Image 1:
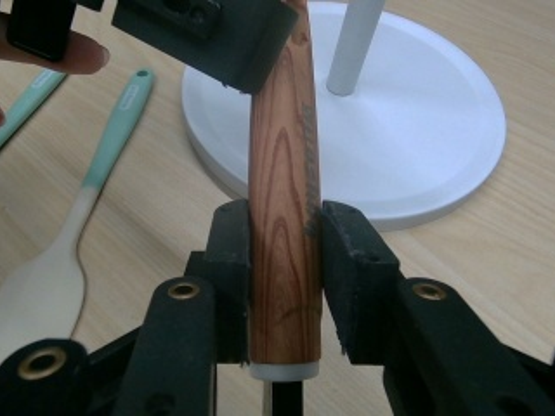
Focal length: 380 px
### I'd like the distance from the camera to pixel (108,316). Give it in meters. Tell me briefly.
It's roughly 0.168 metres from the lens.

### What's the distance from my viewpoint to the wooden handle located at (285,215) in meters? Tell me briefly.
Around 0.087 metres.

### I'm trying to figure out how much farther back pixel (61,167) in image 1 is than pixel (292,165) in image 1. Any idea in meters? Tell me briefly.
The gap is 0.124 metres.

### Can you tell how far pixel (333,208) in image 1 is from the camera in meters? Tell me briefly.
It's about 0.091 metres away.

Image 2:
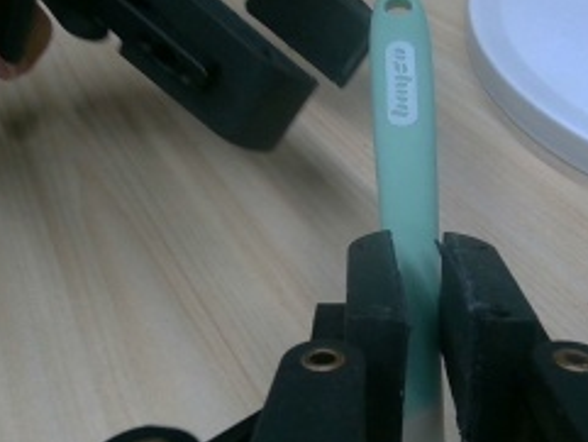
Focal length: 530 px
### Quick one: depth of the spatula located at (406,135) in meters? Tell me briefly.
Somewhere near 0.100 metres.

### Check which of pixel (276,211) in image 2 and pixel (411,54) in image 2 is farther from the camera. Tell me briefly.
I think pixel (276,211) in image 2.

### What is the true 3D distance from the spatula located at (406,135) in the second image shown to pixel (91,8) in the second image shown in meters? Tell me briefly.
Straight line: 0.072 metres.

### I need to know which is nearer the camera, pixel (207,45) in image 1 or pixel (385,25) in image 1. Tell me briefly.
Pixel (207,45) in image 1 is nearer the lens.

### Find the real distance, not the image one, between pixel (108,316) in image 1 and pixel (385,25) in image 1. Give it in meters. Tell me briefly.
approx 0.284 metres

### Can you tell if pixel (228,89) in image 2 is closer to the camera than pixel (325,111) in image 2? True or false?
True

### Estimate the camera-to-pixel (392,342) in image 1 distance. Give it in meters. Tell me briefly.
It's roughly 0.073 metres from the lens.

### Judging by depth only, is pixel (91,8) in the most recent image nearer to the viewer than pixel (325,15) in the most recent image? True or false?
True

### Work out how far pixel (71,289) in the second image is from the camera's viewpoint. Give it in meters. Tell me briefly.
Depth: 0.173 metres.

